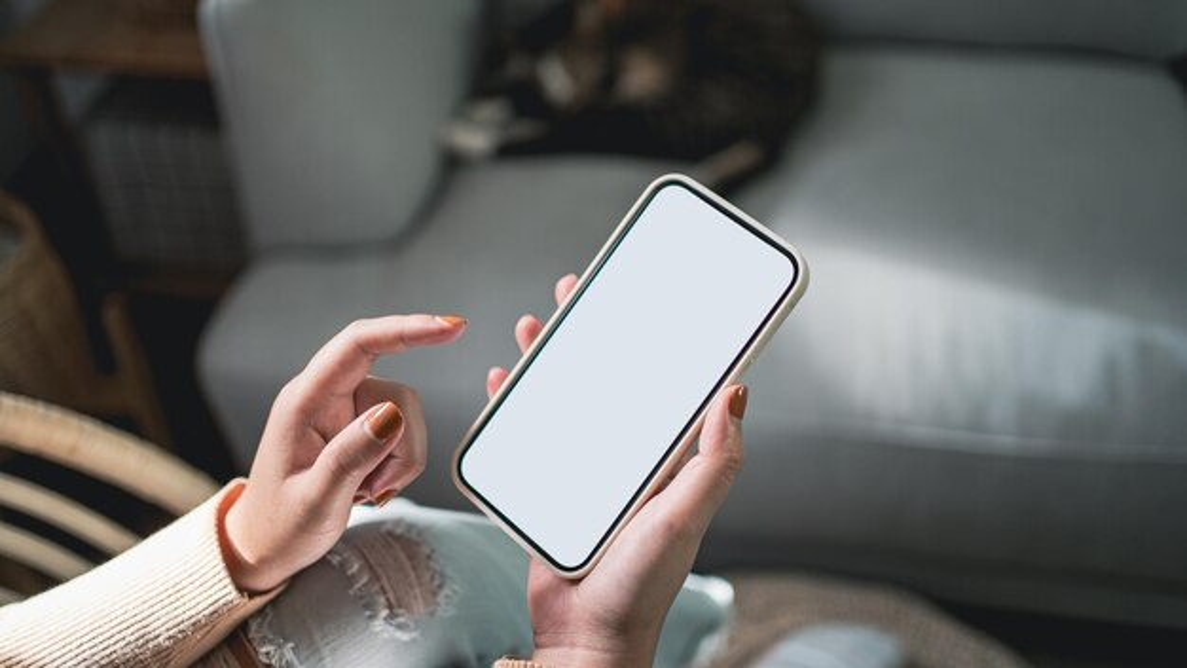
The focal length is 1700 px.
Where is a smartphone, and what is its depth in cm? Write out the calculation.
Pixel: (628, 372)
Endpoints: (511, 532), (742, 213)
Apparent size = √((742 - 511)² + (532 - 213)²) = 394 px
True size ≈ 14.4 cm
Distance from the camera = focal length × true size / apparent size = 1700 × 14.4 / 394 = 62.1 cm
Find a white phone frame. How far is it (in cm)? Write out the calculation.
Pixel: (698, 416)
Endpoints: (512, 538), (751, 219)
Apparent size = √((751 - 512)² + (538 - 219)²) = 399 px
True size ≈ 14.1 cm
Distance from the camera = focal length × true size / apparent size = 1700 × 14.1 / 399 = 60.1 cm
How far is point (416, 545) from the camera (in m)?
0.662
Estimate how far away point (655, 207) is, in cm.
62.3
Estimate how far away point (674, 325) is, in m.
0.617
